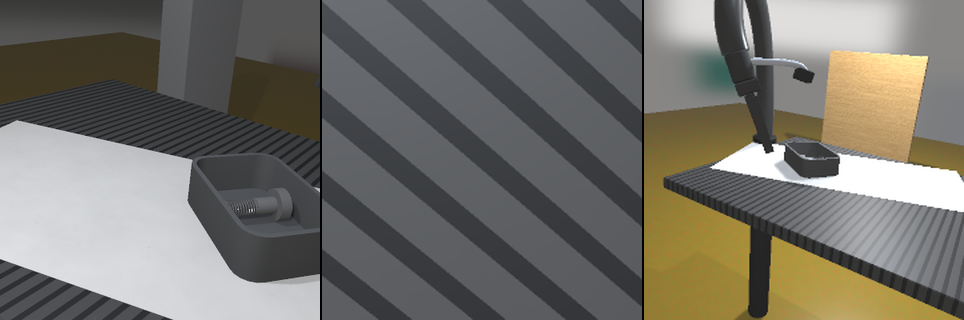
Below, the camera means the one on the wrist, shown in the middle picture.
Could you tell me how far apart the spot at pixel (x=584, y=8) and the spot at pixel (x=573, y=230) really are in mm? Just about 65 mm.
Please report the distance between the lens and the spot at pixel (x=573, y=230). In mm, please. 276 mm or so.
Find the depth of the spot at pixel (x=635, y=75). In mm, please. About 262 mm.
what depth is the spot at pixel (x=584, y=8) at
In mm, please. Close to 257 mm.
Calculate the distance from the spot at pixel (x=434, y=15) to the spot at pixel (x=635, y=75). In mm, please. The distance is about 57 mm.
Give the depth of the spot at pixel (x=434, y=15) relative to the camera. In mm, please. The depth is 258 mm.
